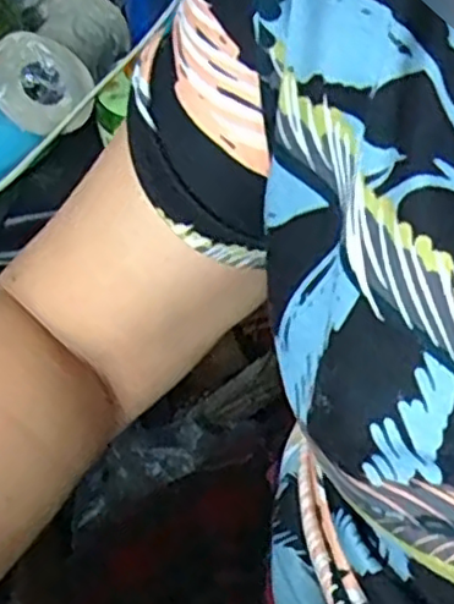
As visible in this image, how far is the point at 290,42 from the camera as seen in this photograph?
0.21 meters

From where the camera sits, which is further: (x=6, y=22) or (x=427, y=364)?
(x=6, y=22)

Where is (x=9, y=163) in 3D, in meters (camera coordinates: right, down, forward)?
(-0.179, -0.115, 0.659)

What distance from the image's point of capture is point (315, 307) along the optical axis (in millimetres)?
262

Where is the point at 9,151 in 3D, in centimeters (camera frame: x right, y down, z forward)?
(-17.9, -12.5, 66.0)

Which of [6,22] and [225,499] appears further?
[6,22]

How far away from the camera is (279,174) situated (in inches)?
9.36

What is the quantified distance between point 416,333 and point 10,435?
15.4 centimetres

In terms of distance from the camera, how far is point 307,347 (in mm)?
272

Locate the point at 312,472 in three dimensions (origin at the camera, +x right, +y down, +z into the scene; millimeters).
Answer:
(43, 85, 382)

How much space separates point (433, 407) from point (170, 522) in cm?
34.9

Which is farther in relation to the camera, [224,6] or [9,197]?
[9,197]

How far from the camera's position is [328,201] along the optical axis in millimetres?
238

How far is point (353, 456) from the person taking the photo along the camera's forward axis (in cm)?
25.6

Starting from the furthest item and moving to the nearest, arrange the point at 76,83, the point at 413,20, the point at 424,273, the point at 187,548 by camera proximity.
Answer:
the point at 76,83 → the point at 187,548 → the point at 424,273 → the point at 413,20

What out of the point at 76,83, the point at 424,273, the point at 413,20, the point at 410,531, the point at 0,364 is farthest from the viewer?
the point at 76,83

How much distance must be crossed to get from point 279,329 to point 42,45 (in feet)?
1.43

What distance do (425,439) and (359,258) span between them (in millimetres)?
63

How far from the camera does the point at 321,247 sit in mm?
249

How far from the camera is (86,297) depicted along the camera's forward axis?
301mm

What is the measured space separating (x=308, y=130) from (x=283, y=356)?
0.299 ft

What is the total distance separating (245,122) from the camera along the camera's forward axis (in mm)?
238
